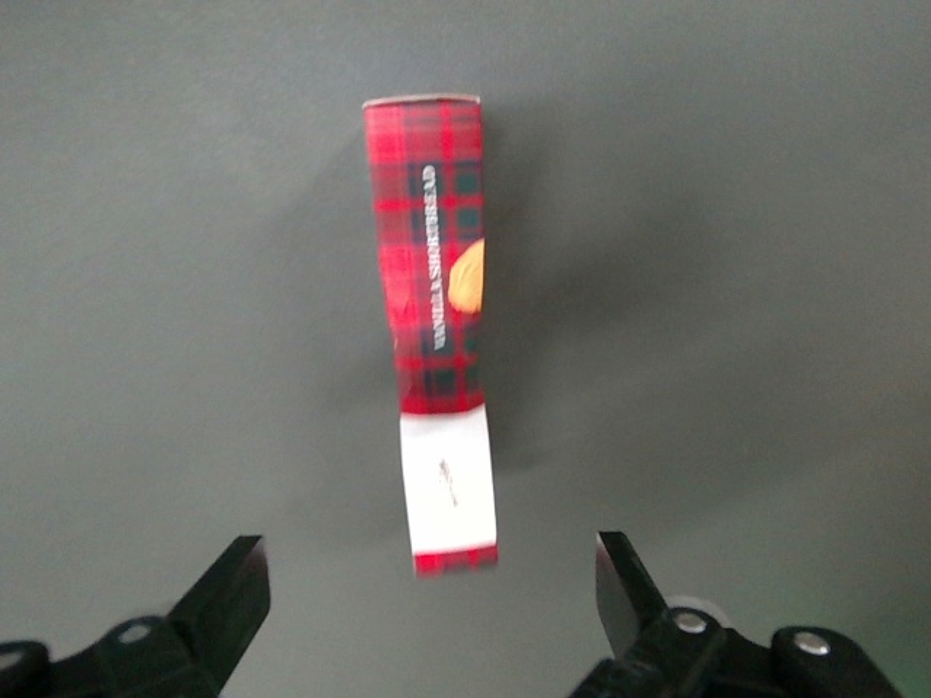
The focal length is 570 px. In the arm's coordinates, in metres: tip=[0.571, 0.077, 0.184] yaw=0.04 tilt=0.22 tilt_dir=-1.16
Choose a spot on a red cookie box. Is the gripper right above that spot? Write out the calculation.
Red cookie box: at (437, 306)
Where the gripper would land: (424, 415)
Error right in the picture ≈ 0.007 m
Error up in the picture ≈ 0.047 m
Picture right, in the arm's axes = (cos(yaw), sin(yaw)) = (cos(0.04), sin(0.04)) = (0.999, 0.040)
Picture up, in the arm's axes = (-sin(yaw), cos(yaw)) = (-0.040, 0.999)
Move = error right × picture right + error up × picture up = 0.007 × (0.999, 0.040) + 0.047 × (-0.040, 0.999) = (0.005, 0.047) m
Goal = tip + move = (0.571, 0.077) + (0.005, 0.047) = (0.576, 0.124) m
Length of the move = √(0.005² + 0.047²) = 0.047 m
Lined up (within 0.02 m)? 0.047 ≥ 0.02, so no
